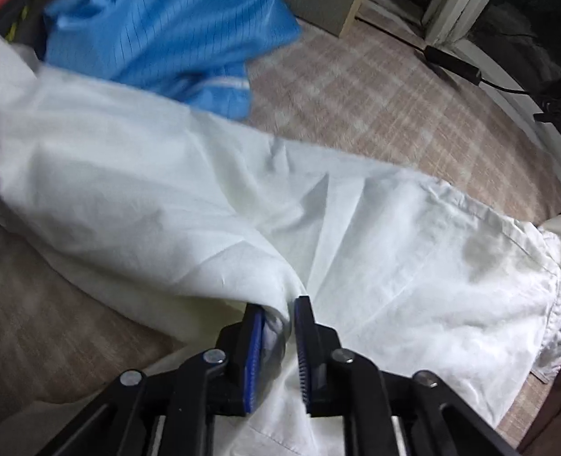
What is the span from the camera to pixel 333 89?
189 millimetres

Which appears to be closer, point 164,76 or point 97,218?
point 97,218

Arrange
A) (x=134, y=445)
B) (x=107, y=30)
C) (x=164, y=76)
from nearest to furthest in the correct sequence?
(x=134, y=445) → (x=107, y=30) → (x=164, y=76)

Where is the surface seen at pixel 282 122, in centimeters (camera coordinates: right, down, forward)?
(0.1, -7.0, 17.5)

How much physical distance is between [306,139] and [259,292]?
0.360 feet

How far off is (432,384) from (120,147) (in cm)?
16.4

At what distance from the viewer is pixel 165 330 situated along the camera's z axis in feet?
0.423

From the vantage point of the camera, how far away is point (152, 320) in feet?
0.423

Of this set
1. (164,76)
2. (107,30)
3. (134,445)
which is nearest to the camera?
(134,445)

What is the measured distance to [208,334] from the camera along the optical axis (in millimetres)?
127

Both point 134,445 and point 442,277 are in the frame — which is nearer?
point 134,445

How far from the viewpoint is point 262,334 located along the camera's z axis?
0.100 m

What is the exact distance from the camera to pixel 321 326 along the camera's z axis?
9.3cm

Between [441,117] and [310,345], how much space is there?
216 mm

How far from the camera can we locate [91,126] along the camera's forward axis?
0.112m

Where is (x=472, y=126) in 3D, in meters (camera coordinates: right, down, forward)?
(0.178, -0.095, 0.197)

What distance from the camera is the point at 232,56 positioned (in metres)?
0.171

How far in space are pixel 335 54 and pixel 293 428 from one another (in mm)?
273

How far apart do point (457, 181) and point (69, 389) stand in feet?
1.016

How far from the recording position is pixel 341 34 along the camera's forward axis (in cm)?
21.4

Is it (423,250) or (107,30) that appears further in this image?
(423,250)

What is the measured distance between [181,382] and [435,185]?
0.614 feet

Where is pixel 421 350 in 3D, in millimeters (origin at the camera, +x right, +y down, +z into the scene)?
(83, 71, 135)
